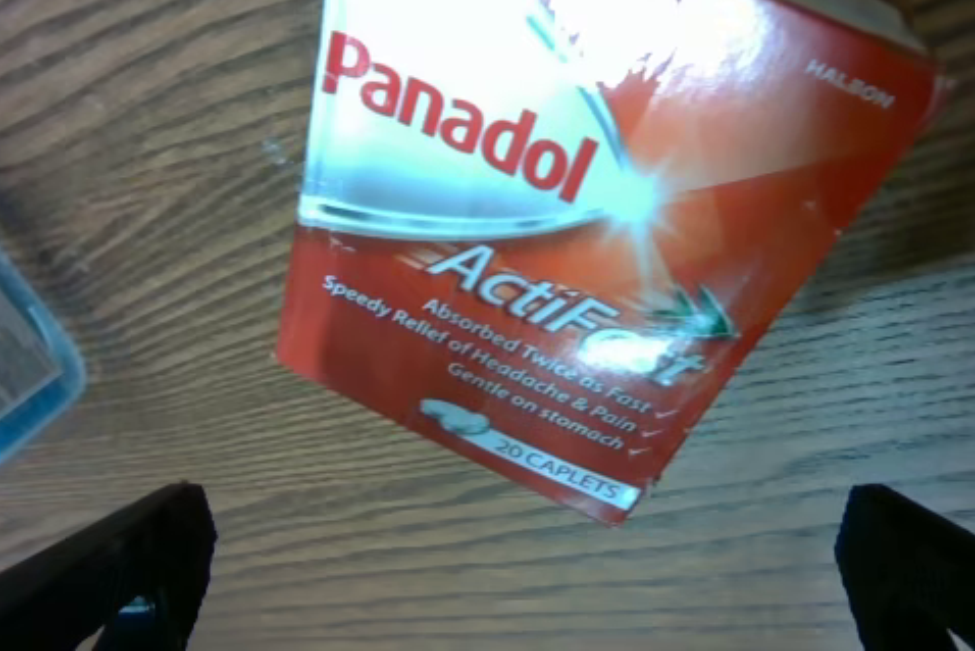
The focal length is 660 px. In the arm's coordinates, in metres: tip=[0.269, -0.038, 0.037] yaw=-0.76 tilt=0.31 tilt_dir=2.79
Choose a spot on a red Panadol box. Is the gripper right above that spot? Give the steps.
Red Panadol box: pixel (625, 109)
Where the gripper would land: (536, 463)
Gap right in the picture ≈ 0.009 m
Gap up in the picture ≈ 0.056 m
Picture right, in the arm's axes = (cos(yaw), sin(yaw)) = (cos(-0.76), sin(-0.76)) = (0.725, -0.689)
Picture up, in the arm's axes = (-sin(yaw), cos(yaw)) = (0.689, 0.725)
Move = gap right × picture right + gap up × picture up = 0.009 × (0.725, -0.689) + 0.056 × (0.689, 0.725) = (0.045, 0.034) m
New position = tip + move = (0.269, -0.038) + (0.045, 0.034) = (0.314, -0.004) m
Length of the move = √(0.045² + 0.034²) = 0.056 m
Lined up (within 0.02 m)? 0.056 ≥ 0.02, so no
